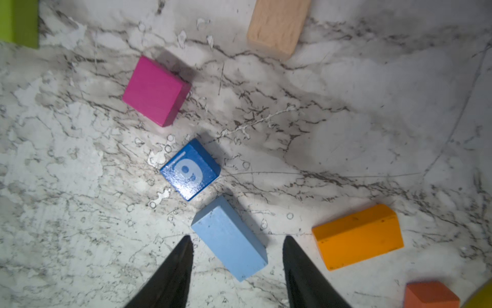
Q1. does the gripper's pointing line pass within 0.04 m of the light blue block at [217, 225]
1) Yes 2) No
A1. 1

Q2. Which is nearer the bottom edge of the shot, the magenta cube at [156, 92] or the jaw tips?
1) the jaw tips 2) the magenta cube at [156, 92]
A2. 1

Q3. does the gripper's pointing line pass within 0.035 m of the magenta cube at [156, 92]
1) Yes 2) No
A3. 2

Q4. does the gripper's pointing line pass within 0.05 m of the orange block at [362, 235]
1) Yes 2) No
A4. 2

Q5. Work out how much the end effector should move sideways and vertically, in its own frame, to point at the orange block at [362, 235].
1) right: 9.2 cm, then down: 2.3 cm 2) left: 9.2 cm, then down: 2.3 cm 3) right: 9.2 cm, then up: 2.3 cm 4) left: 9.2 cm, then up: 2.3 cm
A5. 1

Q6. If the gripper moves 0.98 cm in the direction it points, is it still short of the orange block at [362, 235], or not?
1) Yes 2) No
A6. 1

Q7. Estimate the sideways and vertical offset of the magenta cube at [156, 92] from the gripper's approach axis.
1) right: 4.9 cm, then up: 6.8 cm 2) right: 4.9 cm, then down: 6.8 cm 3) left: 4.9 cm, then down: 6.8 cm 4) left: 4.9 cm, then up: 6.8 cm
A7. 4

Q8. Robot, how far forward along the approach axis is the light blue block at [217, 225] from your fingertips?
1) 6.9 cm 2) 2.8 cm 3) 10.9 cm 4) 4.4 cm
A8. 2

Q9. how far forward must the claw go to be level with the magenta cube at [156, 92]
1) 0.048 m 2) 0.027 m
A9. 1

